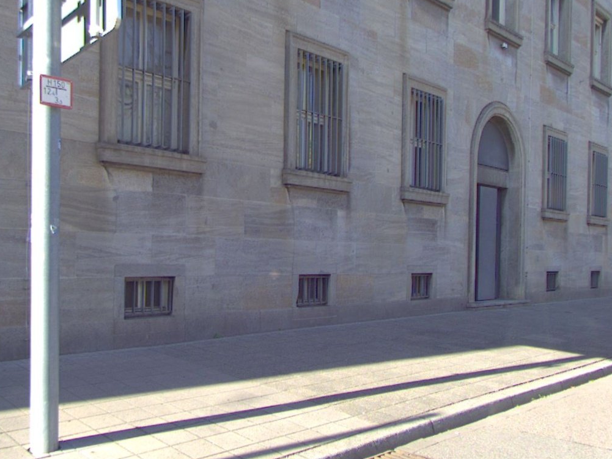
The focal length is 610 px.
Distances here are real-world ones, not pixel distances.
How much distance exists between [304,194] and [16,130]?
4925 mm

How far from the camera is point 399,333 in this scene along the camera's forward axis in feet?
32.6

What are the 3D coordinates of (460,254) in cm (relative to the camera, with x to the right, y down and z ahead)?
(333, 55, 1397)

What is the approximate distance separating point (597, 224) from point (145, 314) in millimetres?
16453

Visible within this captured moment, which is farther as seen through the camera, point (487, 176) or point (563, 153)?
point (563, 153)

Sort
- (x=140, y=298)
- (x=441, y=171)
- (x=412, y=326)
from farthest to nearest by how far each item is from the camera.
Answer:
(x=441, y=171) → (x=412, y=326) → (x=140, y=298)

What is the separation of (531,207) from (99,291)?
12.5m

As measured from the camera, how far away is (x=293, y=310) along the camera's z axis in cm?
999

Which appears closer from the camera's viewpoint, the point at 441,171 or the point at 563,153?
the point at 441,171

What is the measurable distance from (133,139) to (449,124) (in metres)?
7.99

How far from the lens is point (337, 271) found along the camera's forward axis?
1086cm

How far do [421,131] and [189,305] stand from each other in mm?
7367

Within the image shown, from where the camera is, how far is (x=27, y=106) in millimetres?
6737

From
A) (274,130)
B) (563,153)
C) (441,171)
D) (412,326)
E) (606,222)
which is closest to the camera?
(274,130)

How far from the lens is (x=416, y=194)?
12549 mm

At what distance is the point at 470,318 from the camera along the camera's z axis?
12.4 metres

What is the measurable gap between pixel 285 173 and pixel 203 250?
2.04 metres

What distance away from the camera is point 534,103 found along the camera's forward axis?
55.3 ft

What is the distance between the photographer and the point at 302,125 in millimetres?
10157

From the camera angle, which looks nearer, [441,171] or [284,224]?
[284,224]

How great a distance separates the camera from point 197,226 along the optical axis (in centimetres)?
853

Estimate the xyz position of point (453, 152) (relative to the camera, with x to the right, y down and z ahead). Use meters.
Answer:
(3.14, -1.60, 13.82)

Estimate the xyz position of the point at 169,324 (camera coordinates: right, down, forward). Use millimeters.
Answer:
(-1875, 1250, 8129)
